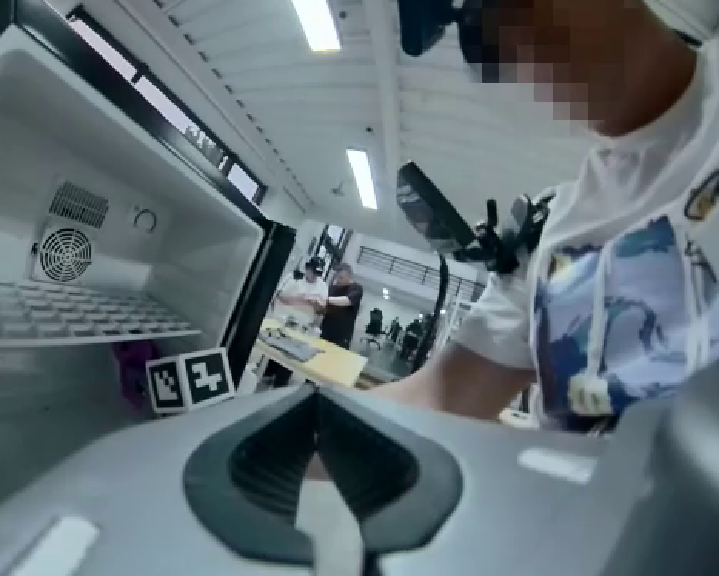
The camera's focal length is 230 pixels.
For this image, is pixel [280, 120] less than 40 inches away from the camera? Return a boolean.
False
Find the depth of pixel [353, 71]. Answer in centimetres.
Roughly 135.8 centimetres.
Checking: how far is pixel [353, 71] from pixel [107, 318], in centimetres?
Roughly 205.5 centimetres in a straight line.
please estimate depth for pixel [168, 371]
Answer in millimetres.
It's about 198 millimetres away.
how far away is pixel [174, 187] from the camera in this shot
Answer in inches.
Close to 7.7 inches.
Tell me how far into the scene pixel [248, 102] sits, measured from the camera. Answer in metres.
I'd say 1.858 metres.
